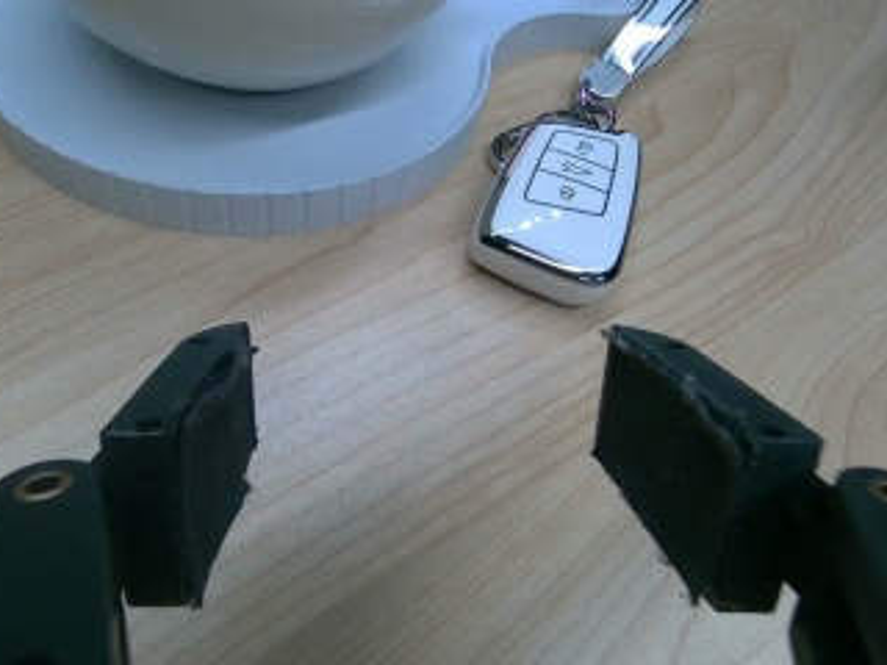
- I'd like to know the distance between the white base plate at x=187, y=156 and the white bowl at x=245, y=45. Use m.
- 0.036 m
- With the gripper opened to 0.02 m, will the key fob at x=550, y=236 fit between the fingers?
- No
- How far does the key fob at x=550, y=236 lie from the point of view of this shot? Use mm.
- 160 mm
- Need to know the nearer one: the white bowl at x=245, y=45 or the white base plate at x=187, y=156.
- The white bowl
